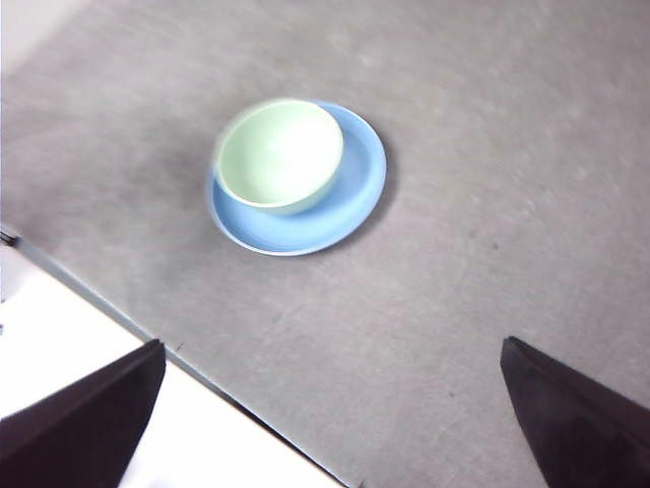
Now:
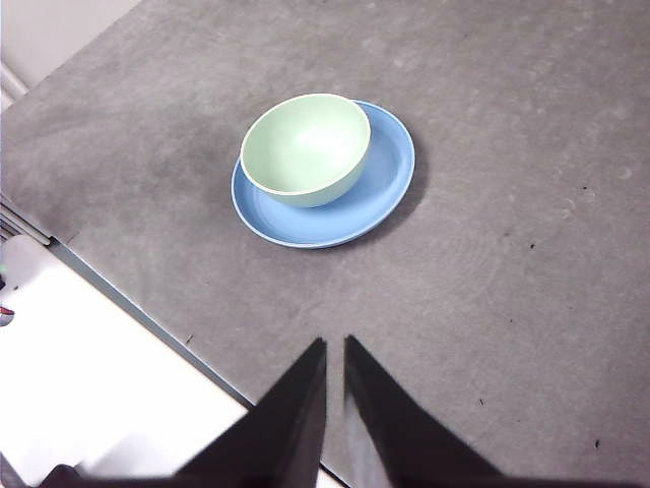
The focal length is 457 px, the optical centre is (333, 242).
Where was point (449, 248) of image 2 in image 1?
[420, 250]
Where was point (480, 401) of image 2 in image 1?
[450, 394]
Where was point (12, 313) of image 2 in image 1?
[2, 326]
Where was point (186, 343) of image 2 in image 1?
[176, 350]
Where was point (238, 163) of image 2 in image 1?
[215, 172]
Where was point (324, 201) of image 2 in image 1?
[300, 210]
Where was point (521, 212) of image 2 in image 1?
[485, 214]
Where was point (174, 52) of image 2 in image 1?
[139, 48]
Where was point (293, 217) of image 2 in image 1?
[271, 223]
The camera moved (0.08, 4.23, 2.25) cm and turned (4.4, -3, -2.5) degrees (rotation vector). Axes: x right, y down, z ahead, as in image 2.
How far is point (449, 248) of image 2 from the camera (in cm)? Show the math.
Match in image 1: (420, 250)
Lens distortion: small
Corrected for the turn = (420, 250) rotated by (-4.4, 3, 2.5) degrees = (444, 290)
Disparity in y = 290 − 248 = 42 px
Pixels from centre = 290 − 242 = 48 px
Depth = (focal length × move down − pixels from centre × move ahead) ÷ disparity = (457 × 4.23 − 48 × 2.25) ÷ 42 = (1933.11 − 108) ÷ 42 = 1825.11 ÷ 42 = 43.5 cm
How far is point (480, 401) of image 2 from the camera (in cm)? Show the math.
Match in image 1: (450, 394)
Lens distortion: small
Corrected for the turn = (450, 394) rotated by (-4.4, 3, 2.5) degrees = (472, 442)
Disparity in y = 442 − 401 = 41 px
Pixels from centre = 442 − 242 = 200 px
Depth = (focal length × move down − pixels from centre × move ahead) ÷ disparity = (457 × 4.23 − 200 × 2.25) ÷ 41 = (1933.11 − 450) ÷ 41 = 1483.11 ÷ 41 = 36.2 cm
